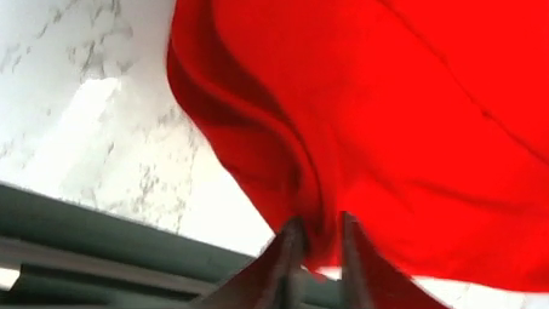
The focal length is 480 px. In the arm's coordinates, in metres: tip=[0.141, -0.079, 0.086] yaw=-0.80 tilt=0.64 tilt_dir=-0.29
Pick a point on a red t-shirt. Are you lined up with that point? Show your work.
Red t-shirt: pixel (453, 58)
Where the gripper would land if lowered straight down: (245, 148)
Error right in the image: about 0.135 m
Error up in the image: about 0.001 m
Image right, in the arm's axes = (cos(yaw), sin(yaw)) = (cos(-0.80), sin(-0.80)) = (0.697, -0.717)
Image up, in the arm's axes = (-sin(yaw), cos(yaw)) = (0.717, 0.697)
Move = error right * image right + error up * image up = 0.135 * (0.697, -0.717) + 0.001 * (0.717, 0.697) = (0.095, -0.096) m
New position = tip + move = (0.141, -0.079) + (0.095, -0.096) = (0.236, -0.175) m
Length of the move = sqrt(0.095^2 + (-0.096)^2) = 0.135 m
Lined up (within 0.02 m)? 0.135 >= 0.02, so no
